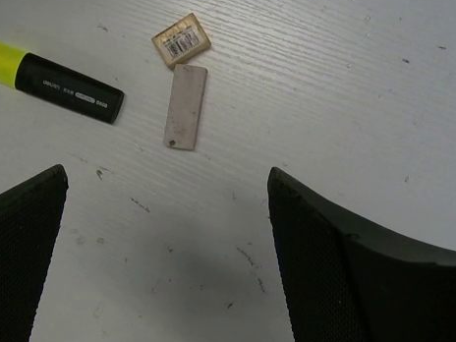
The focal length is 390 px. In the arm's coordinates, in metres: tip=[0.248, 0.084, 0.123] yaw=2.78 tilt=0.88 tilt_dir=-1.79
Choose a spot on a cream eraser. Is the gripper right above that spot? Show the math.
Cream eraser: pixel (183, 40)
Spot straight below the gripper: (200, 154)
Error right in the image ≈ -0.010 m
Error up in the image ≈ 0.074 m
Image right, in the arm's axes = (cos(yaw), sin(yaw)) = (cos(2.78), sin(2.78)) = (-0.935, 0.354)
Image up, in the arm's axes = (-sin(yaw), cos(yaw)) = (-0.354, -0.935)
Move = error right * image right + error up * image up = -0.010 * (-0.935, 0.354) + 0.074 * (-0.354, -0.935) = (-0.017, -0.073) m
New position = tip + move = (0.248, 0.084) + (-0.017, -0.073) = (0.231, 0.011) m
Length of the move = sqrt((-0.017)^2 + (-0.073)^2) = 0.075 m
Lined up (within 0.02 m)? 0.075 >= 0.02, so no
